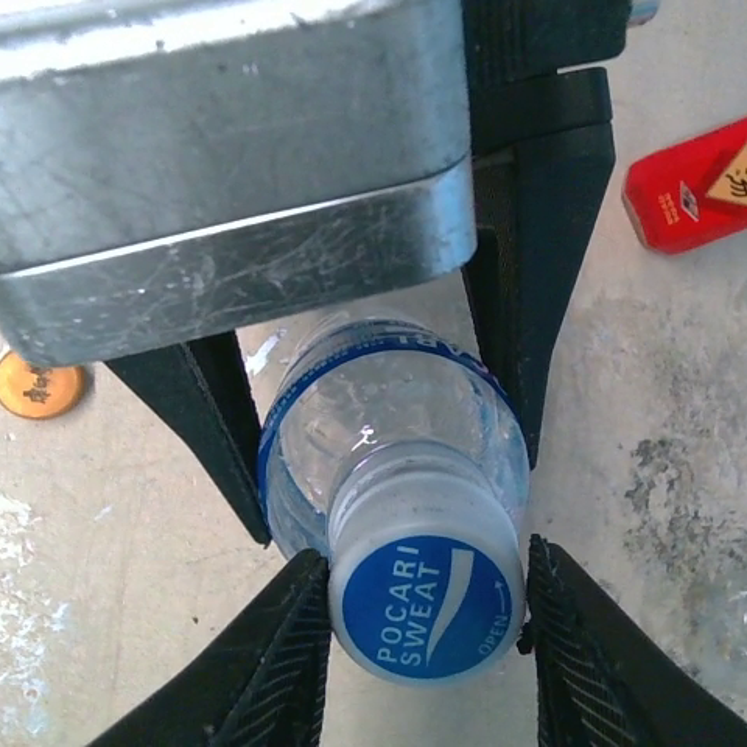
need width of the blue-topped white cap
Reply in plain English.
The estimated width of the blue-topped white cap is 2.8 centimetres.
